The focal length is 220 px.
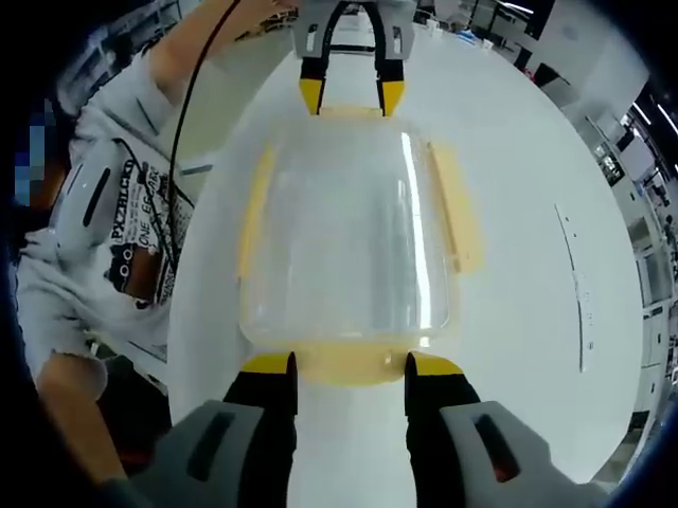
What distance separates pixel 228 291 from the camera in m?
0.199

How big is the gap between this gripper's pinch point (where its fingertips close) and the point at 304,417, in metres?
0.110

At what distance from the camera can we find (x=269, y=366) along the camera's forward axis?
0.086 m

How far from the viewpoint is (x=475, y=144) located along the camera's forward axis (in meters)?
0.298

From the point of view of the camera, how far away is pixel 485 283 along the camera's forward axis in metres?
0.215

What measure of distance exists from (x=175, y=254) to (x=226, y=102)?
1.585m

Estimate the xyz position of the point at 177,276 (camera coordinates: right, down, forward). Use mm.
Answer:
(-199, 21, 199)

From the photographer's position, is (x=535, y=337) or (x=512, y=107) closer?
(x=535, y=337)

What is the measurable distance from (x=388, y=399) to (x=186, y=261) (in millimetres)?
256

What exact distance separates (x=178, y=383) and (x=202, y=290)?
11.3 centimetres

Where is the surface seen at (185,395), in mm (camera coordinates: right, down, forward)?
(-176, 146, 155)

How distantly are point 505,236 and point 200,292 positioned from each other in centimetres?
36.6

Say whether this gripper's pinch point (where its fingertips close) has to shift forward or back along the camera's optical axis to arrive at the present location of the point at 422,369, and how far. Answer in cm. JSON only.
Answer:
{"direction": "back", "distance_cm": 4.3}

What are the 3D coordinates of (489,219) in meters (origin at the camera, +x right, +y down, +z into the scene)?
(0.178, -0.050, 0.245)

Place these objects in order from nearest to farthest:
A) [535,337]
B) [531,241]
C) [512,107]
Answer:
[535,337], [531,241], [512,107]

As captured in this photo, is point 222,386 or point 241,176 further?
point 241,176

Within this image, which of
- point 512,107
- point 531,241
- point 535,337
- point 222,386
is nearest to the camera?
point 222,386

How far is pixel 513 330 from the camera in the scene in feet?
0.645

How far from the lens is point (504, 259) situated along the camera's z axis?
226mm

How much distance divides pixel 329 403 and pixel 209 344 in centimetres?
13.1

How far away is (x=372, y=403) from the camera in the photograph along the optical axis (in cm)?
17.0

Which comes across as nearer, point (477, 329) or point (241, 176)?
point (477, 329)

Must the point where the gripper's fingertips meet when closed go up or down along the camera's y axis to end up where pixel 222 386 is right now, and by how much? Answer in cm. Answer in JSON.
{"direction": "down", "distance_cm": 7.0}

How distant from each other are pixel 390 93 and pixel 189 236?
270mm

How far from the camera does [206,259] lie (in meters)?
0.208

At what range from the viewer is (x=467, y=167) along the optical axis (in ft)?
0.900

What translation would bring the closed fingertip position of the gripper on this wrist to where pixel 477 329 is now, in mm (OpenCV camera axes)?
(119, 19, 69)
